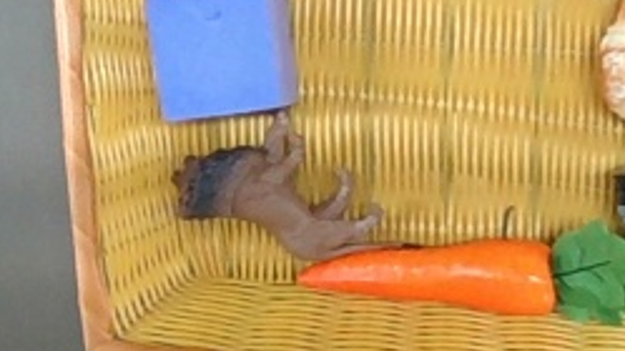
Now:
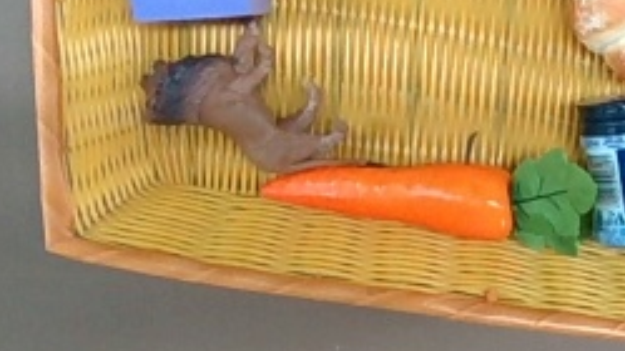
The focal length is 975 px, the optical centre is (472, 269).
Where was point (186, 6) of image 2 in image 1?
[217, 102]
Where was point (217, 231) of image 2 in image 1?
[256, 324]
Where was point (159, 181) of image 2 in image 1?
[195, 276]
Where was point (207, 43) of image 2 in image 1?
[236, 136]
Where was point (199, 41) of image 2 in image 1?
[228, 134]
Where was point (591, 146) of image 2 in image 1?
out of view
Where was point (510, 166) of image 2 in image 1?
[549, 240]
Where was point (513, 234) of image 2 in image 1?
[556, 308]
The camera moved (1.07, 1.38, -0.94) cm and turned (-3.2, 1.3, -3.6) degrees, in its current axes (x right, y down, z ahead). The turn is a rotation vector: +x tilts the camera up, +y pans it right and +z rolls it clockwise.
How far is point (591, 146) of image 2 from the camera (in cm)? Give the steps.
Match in image 1: out of view, so can't triangulate
Depth by eye ≈ 51.5 cm
